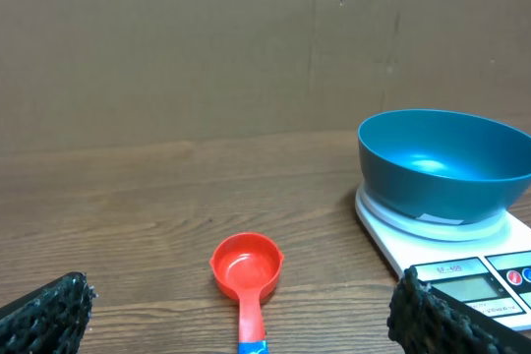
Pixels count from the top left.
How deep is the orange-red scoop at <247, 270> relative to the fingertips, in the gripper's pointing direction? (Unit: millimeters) 171mm.
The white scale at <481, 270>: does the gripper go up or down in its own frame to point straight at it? Down.
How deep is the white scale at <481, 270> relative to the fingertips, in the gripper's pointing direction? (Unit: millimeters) 144mm.
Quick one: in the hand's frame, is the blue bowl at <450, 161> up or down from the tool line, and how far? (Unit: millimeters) Down 80mm.
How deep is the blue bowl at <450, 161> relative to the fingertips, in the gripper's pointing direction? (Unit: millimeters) 285mm.
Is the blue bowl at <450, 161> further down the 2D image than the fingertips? No.
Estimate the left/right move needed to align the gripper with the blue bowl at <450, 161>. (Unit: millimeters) Right 250mm.
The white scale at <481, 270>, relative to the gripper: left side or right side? Right.
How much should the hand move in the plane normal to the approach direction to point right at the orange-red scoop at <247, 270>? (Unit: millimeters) Right 2mm, down 148mm.
